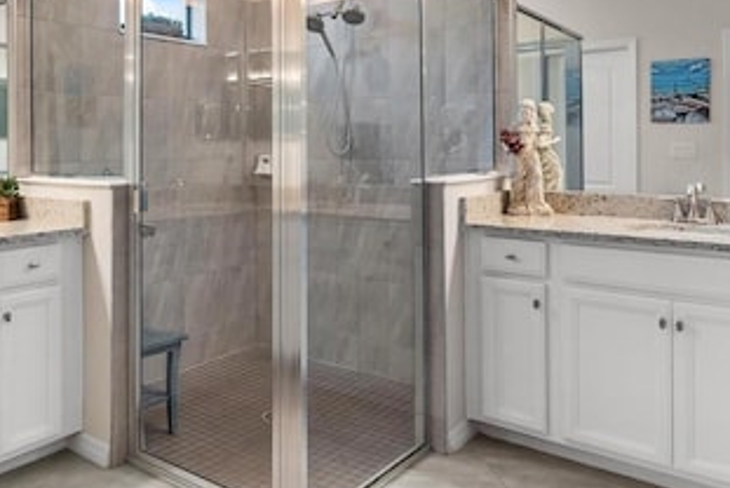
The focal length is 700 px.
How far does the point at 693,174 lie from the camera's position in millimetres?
2987

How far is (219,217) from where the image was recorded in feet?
8.99

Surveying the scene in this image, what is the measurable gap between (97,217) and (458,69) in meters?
1.68

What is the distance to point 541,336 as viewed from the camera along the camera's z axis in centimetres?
291

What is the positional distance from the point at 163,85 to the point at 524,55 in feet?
5.47

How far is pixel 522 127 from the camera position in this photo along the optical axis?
3.16 m

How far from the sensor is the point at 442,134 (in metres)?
3.01

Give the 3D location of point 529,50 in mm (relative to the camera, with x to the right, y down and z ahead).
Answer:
(746, -903, 3241)

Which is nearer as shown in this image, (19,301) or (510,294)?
(19,301)

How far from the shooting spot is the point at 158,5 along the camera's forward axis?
2579 millimetres

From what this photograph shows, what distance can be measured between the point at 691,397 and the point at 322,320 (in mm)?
1274

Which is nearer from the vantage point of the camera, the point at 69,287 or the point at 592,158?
the point at 69,287

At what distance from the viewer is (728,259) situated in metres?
2.50

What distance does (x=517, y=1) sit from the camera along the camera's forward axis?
127 inches

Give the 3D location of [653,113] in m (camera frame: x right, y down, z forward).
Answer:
(1.18, -0.56, 3.02)

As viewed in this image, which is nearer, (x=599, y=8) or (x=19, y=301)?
(x=19, y=301)

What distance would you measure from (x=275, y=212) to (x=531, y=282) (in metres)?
1.14

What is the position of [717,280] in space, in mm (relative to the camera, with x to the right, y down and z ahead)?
(1152, 101, 2526)

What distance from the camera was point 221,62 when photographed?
2.52m

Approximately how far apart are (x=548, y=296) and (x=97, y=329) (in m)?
1.78

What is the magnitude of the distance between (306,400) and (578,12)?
204 cm
